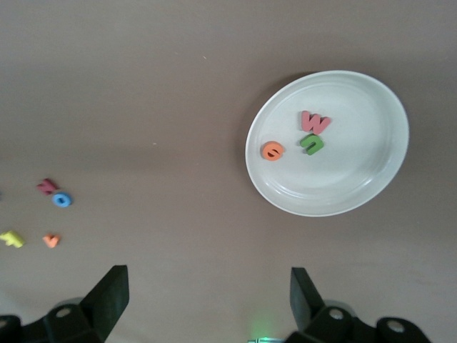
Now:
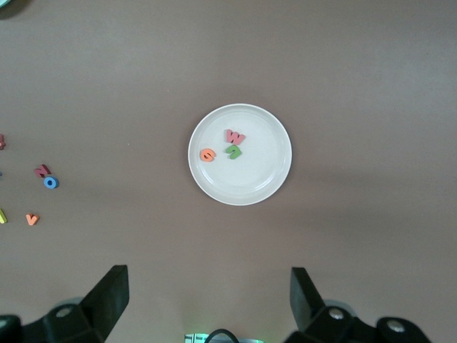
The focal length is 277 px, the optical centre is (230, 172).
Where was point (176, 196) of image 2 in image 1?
[229, 205]
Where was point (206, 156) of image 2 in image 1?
[270, 154]
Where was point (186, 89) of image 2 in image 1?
[234, 52]
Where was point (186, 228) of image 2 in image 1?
[245, 241]
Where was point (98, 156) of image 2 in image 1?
[115, 163]
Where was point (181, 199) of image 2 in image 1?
[235, 209]
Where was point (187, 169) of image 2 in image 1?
[243, 172]
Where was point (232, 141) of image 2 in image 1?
[311, 129]
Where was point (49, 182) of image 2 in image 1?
[60, 200]
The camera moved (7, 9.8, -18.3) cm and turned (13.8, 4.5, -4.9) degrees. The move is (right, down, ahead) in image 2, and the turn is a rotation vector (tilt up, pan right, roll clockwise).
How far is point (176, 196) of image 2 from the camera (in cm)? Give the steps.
Same point in image 1: (229, 205)
Lens distortion: small
With the camera's turn undone = (229, 205) rotated by (-13.8, -4.5, 4.9) degrees = (200, 275)
Parallax in y = 275 − 196 = 79 px
Pixels from centre = 275 − 172 = 103 px
Depth = (focal length × move down − pixels from centre × move ahead) / parallax = (277 × 9.8 − 103 × (-18.3)) / 79 = (2714.6 − (-1884.9)) / 79 = 4599.5 / 79 = 58.2 cm
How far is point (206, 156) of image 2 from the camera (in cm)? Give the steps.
Same point in image 1: (270, 154)
Lens distortion: small
With the camera's turn undone = (270, 154) rotated by (-13.8, -4.5, 4.9) degrees = (247, 224)
Parallax in y = 224 − 156 = 68 px
Pixels from centre = 224 − 172 = 52 px
Depth = (focal length × move down − pixels from centre × move ahead) / parallax = (277 × 9.8 − 52 × (-18.3)) / 68 = (2714.6 − (-951.6)) / 68 = 3666.2 / 68 = 53.9 cm
